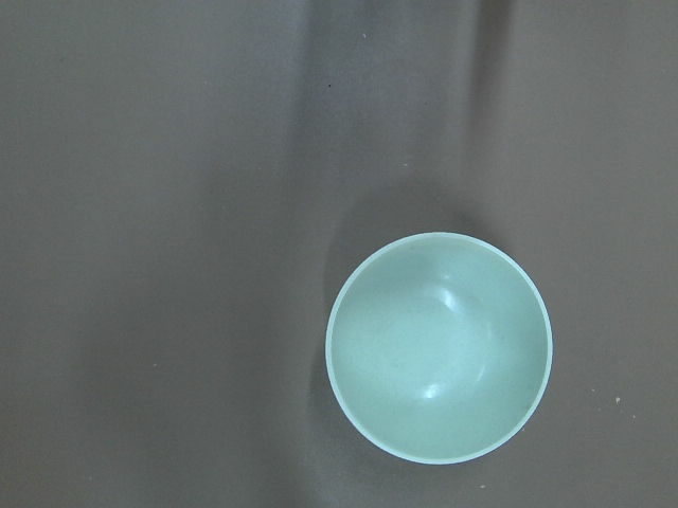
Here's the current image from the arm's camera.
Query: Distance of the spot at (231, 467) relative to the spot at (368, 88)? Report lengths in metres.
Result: 0.279 m
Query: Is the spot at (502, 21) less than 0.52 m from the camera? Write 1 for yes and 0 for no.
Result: 1
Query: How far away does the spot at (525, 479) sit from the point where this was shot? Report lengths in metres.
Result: 0.346 m
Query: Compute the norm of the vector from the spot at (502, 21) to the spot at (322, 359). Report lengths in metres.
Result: 0.276 m
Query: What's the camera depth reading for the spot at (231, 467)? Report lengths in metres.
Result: 0.331 m
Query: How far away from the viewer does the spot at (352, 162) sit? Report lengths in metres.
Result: 0.345 m
